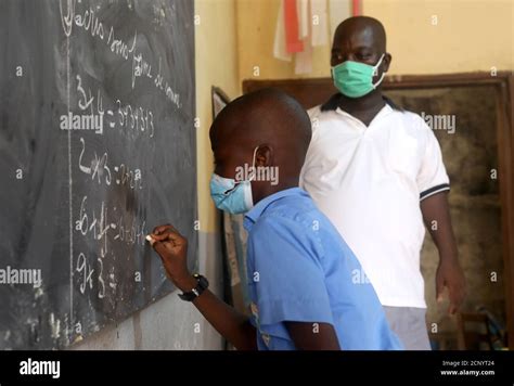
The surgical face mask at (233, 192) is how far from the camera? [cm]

209.6

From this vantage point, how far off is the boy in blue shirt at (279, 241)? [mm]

1980

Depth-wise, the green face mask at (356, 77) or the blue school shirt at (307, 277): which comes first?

blue school shirt

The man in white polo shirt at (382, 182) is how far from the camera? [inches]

107.7

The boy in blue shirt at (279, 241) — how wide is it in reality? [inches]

13.0

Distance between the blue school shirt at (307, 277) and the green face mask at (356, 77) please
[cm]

87.5

